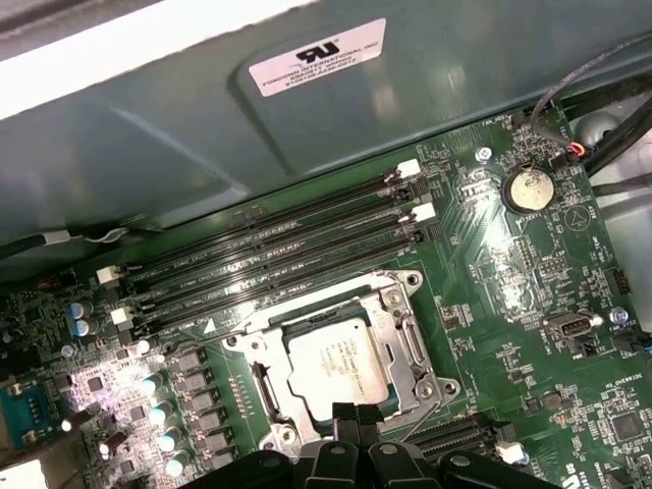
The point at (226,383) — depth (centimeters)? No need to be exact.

20

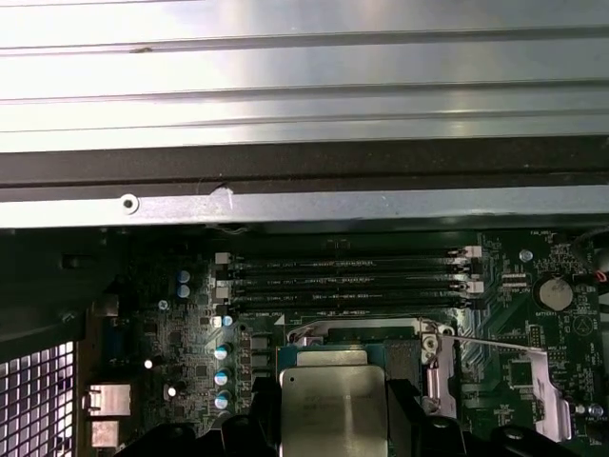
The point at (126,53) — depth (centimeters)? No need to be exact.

28

